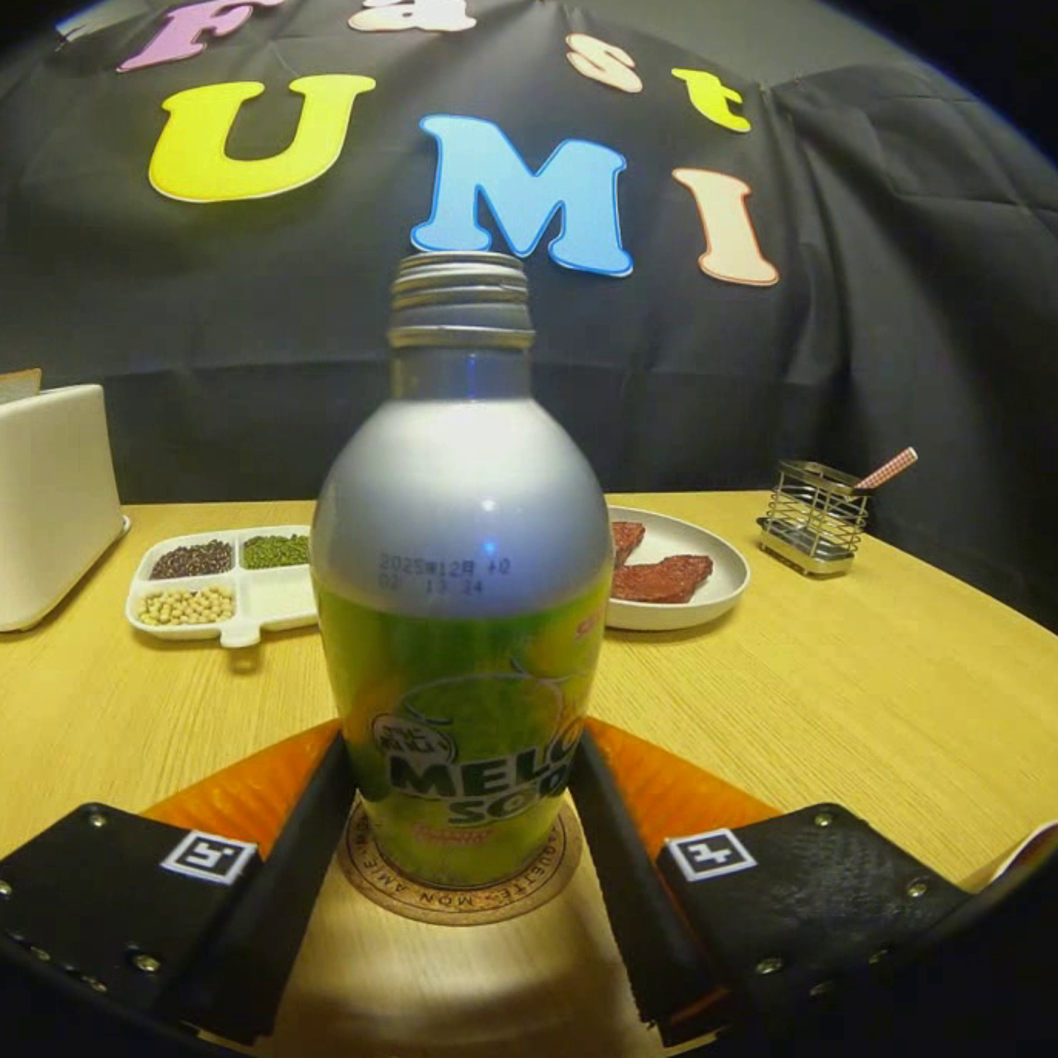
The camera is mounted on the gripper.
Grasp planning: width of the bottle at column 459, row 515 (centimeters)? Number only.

5.6

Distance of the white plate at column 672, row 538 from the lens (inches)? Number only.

16.3

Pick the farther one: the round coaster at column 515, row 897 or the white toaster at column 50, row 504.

white toaster

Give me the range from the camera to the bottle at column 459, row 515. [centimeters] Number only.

8.0

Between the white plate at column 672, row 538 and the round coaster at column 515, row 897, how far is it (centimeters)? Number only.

36.4

